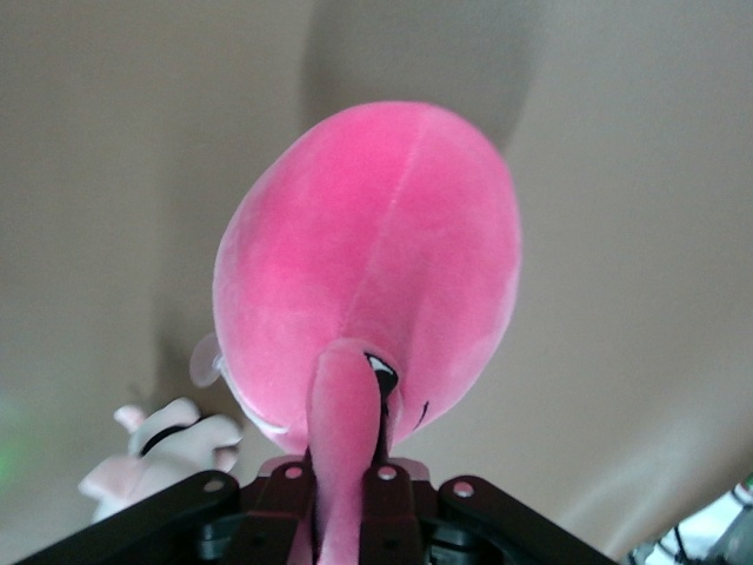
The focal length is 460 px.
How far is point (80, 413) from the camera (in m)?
0.58
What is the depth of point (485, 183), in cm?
20.4
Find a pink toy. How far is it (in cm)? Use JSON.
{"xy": [370, 253], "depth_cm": 17.6}
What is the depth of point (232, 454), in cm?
52.9
